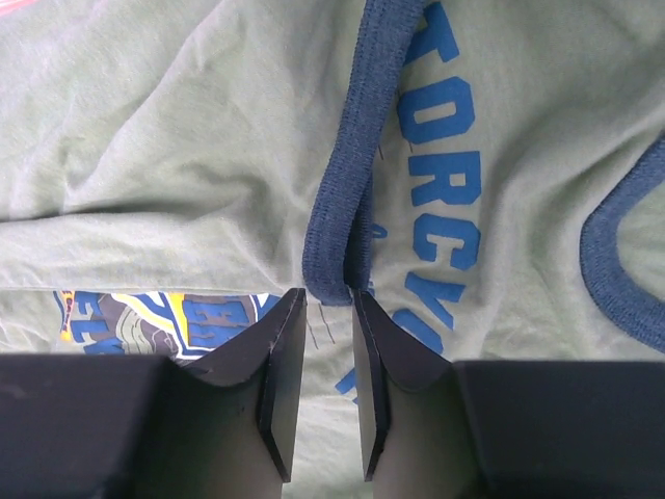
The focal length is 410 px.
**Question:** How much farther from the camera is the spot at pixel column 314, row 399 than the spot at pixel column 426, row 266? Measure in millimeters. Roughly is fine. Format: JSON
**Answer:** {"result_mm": 48}

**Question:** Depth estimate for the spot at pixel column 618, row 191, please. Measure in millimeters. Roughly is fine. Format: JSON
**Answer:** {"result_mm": 127}

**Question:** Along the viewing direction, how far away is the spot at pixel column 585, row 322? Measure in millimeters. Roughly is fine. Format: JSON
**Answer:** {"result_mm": 160}

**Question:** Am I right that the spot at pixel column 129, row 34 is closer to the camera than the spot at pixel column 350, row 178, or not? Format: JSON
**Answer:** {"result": false}

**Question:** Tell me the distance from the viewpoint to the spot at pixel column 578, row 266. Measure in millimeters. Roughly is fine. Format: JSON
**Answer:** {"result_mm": 146}

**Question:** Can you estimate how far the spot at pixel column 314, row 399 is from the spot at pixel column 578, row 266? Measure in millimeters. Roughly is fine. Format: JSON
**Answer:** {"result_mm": 144}

